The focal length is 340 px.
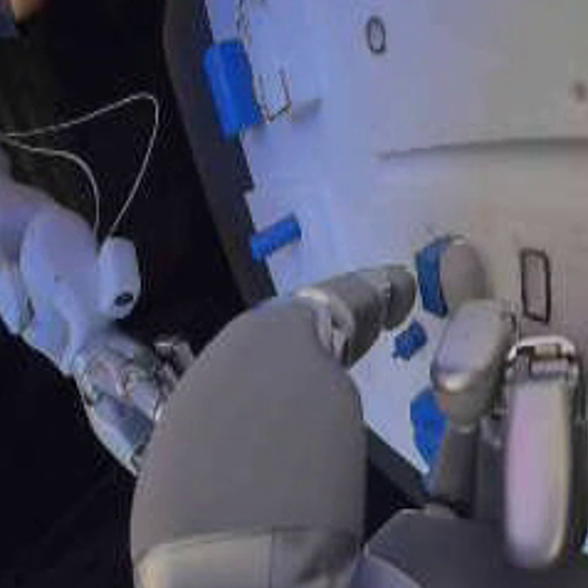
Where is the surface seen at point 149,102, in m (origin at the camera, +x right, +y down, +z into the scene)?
(-0.251, -0.245, 0.524)

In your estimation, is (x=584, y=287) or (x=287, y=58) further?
(x=287, y=58)

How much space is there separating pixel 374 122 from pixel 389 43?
31 mm

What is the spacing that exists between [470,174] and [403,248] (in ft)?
0.173

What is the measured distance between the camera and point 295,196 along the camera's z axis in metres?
0.251

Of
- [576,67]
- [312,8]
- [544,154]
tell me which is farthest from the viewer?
[312,8]

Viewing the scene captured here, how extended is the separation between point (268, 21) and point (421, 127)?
0.108 m

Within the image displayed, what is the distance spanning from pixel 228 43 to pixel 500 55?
21.3 cm

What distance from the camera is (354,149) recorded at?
16.8 cm

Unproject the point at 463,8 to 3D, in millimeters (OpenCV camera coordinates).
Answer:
(45, -73, 82)

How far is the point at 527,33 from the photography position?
0.067m

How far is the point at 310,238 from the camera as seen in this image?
0.830 feet

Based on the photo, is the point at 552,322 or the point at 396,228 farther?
the point at 396,228

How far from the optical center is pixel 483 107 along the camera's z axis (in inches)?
3.51

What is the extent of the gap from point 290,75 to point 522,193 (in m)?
0.131

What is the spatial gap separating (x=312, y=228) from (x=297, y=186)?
26 mm

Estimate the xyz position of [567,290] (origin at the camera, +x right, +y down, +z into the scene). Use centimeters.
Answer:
(8.7, -0.2, 8.4)

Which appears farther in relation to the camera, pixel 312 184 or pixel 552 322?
pixel 312 184

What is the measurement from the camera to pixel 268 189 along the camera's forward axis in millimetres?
292

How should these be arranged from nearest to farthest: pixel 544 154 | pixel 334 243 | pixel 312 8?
1. pixel 544 154
2. pixel 312 8
3. pixel 334 243

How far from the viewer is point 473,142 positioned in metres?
0.098

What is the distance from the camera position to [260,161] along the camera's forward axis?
289 millimetres

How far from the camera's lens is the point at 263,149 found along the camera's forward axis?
0.277 m
